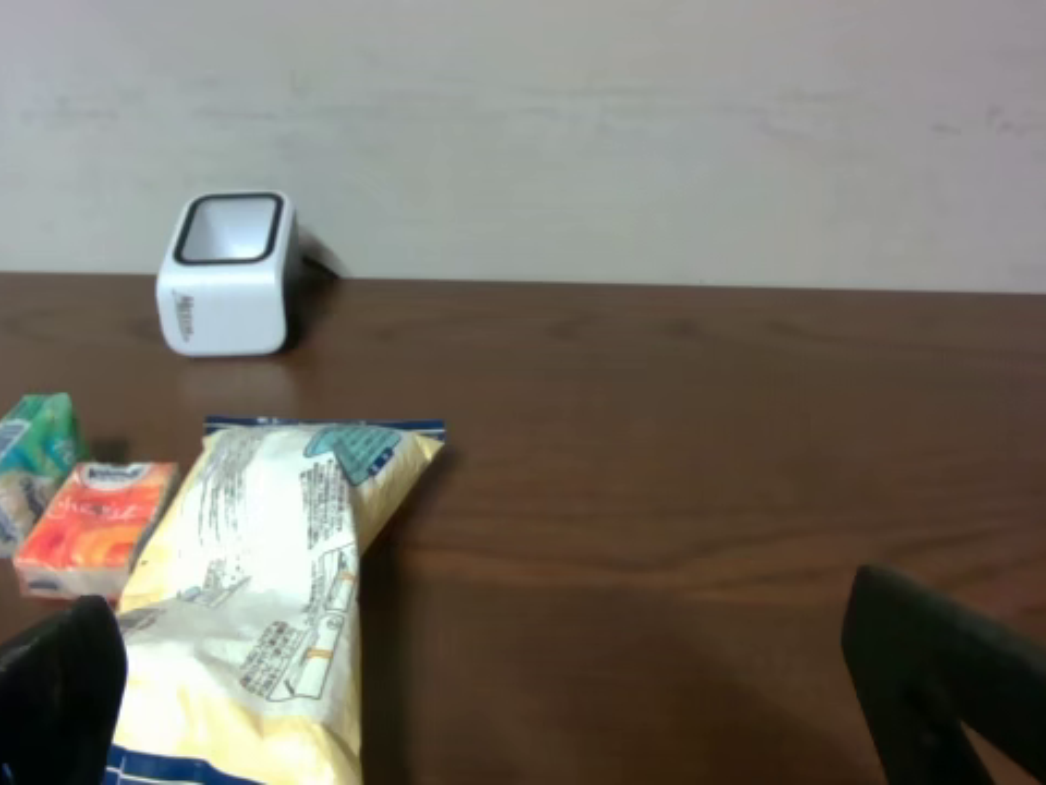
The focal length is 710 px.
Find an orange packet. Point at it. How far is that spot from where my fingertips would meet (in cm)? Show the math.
Where the fingertips would meet: at (465, 649), depth ≈ 9.5 cm
Orange packet: at (107, 504), depth ≈ 32.9 cm
Forward = object depth - fingertip depth = 32.9 - 9.5 = 23.4 cm
Right of the fingertips ≈ -16.8 cm
Down from the fingertips ≈ 1.9 cm
Straight-line distance = √(forward² + right² + down²) = √(23.4² + (-16.8)² + 1.9²) = 28.9 cm
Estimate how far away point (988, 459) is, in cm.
38.9
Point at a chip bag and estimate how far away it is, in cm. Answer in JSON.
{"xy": [238, 602], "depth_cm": 26.2}
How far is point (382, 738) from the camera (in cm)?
25.9
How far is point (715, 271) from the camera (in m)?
0.59
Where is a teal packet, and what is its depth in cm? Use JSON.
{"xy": [9, 476], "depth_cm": 32.3}
